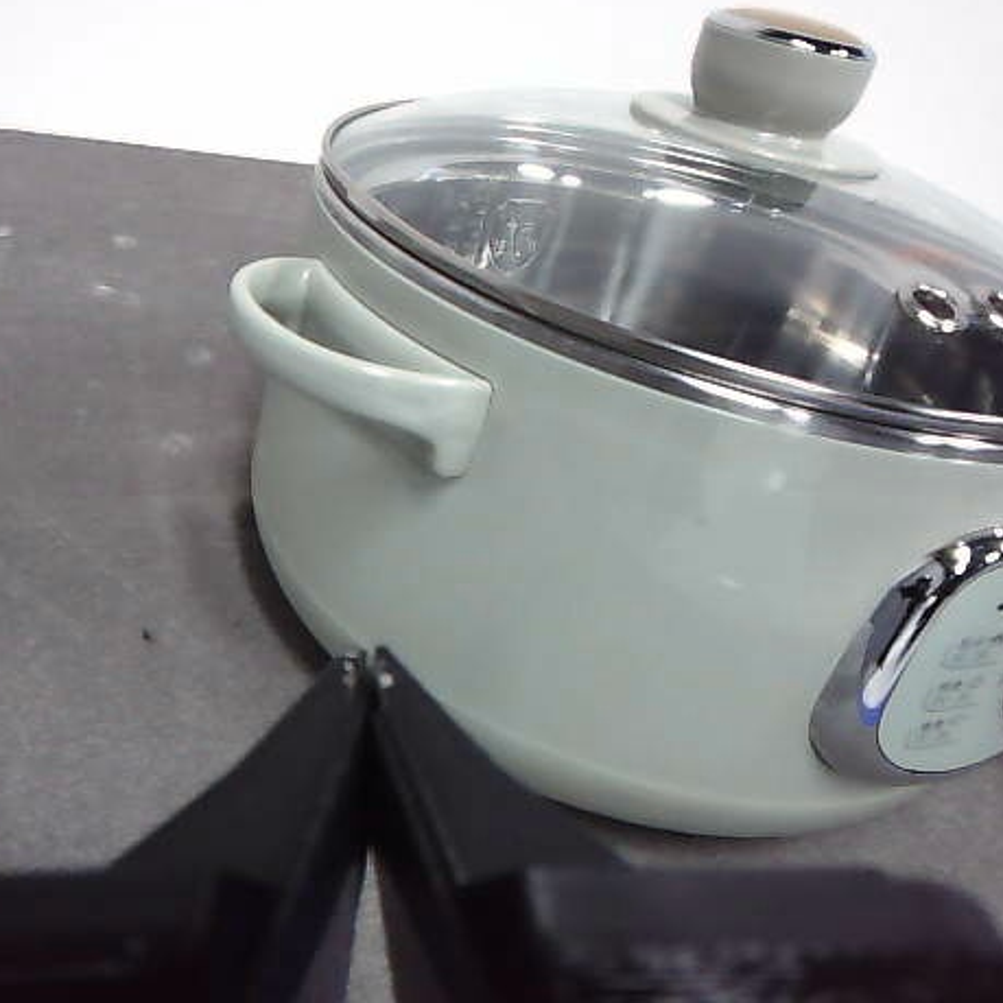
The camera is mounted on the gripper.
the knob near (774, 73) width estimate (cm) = 4.3
